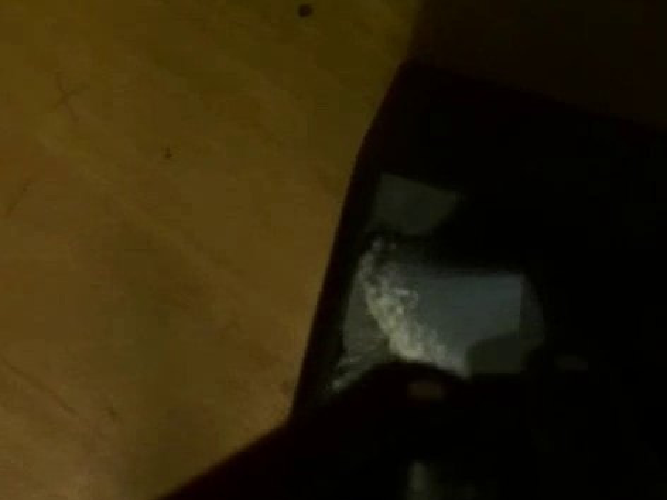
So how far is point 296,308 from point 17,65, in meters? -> 0.121 meters.
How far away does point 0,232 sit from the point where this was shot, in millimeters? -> 359 millimeters.
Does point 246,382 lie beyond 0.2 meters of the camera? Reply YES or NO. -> YES.
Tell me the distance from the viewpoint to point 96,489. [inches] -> 15.3 inches.
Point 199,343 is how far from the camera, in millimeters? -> 363 millimeters.
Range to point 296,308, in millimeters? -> 353 millimeters.
